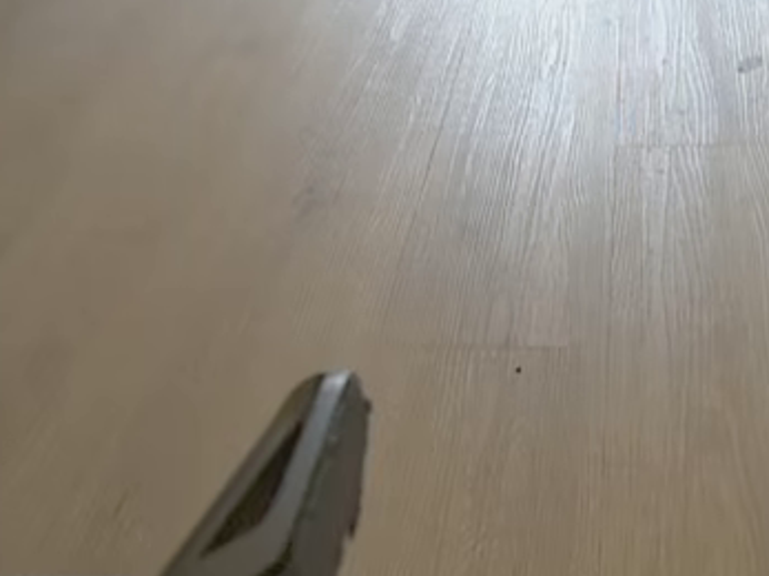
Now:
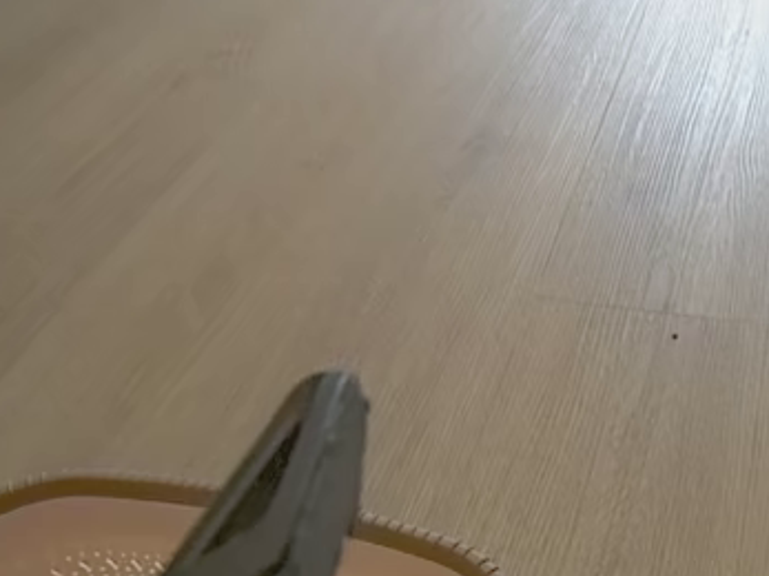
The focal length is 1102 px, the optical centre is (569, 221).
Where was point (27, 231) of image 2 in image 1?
out of view
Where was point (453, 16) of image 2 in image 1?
[273, 74]
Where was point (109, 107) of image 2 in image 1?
out of view
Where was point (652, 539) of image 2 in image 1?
[513, 574]
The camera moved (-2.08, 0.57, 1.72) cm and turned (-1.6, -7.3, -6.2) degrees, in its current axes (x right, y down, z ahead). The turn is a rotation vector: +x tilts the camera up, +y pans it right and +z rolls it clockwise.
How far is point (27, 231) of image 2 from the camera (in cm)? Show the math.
In image 1: out of view, so can't triangulate
Estimated depth ~ 96.9 cm
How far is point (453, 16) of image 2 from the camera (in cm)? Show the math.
In image 1: (273, 74)
Lens distortion: small
Corrected for the turn = (273, 74) rotated by (1.6, 7.3, 6.2) degrees = (437, 24)
Parallax in x = 437 - 453 = -16 px
Pixels from centre = 437 - 569 = -132 px
Depth = (focal length * move right - pixels from centre * move ahead) / parallax = (1102 * (-2.08) - (-132) * 1.72) / (-16) = (-2292.16 - (-227.04)) / (-16) = -2065.12 / (-16) = 129.1 cm
